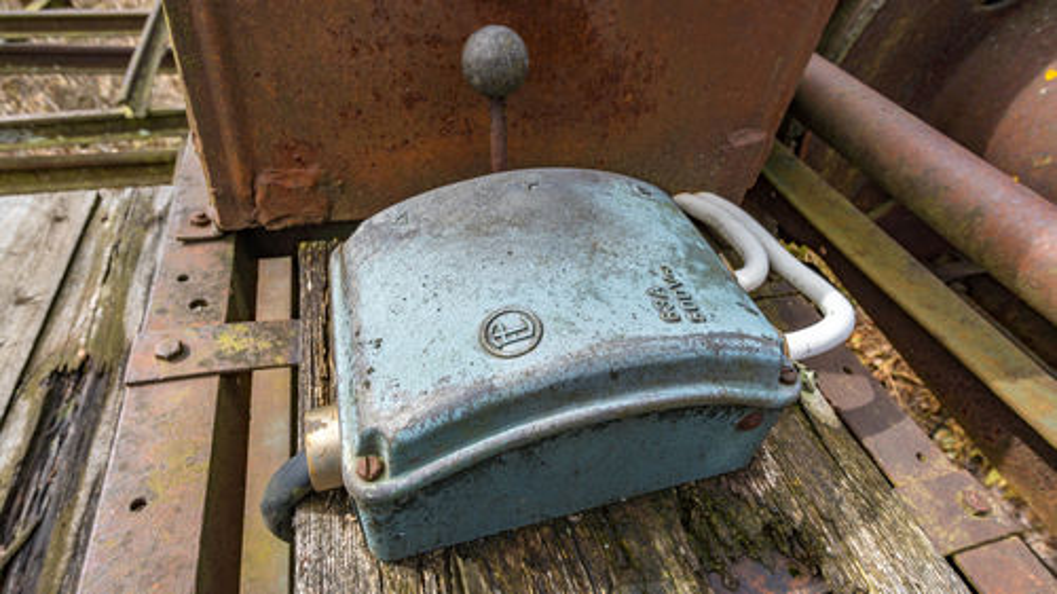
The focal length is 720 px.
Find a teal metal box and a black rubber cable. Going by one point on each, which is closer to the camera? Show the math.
Teal metal box: at (538, 356), depth: about 35.7 cm
Black rubber cable: at (286, 495), depth: about 42.2 cm
Depths: 35.7 < 42.2
Closer to the camera: teal metal box
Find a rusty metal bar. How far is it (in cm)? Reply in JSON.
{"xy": [212, 349], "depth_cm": 50.8}
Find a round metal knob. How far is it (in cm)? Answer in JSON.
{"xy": [495, 60], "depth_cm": 43.8}
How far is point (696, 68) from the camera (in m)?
0.57
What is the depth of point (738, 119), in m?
0.62
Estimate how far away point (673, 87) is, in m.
0.58
